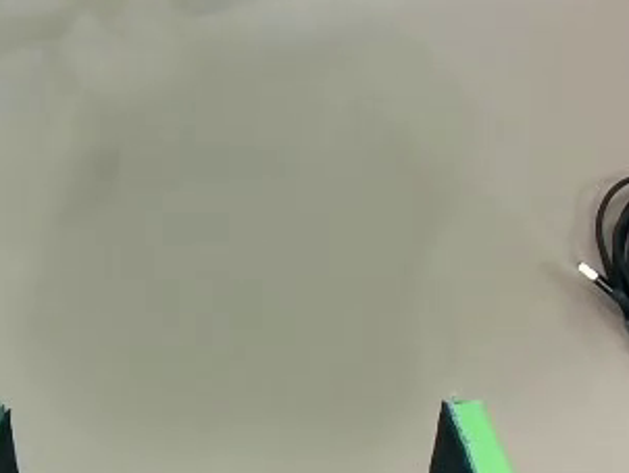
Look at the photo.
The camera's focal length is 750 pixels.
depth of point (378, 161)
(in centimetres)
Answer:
Maybe 46.2 cm.
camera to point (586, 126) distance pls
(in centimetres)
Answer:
Maybe 50.7 cm.
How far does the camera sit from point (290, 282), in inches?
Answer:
The camera is 16.5 in from point (290, 282).
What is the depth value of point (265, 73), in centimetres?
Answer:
47.6 cm, roughly.
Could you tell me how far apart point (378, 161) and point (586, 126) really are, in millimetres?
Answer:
It's about 164 mm.
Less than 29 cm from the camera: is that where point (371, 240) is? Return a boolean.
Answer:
false
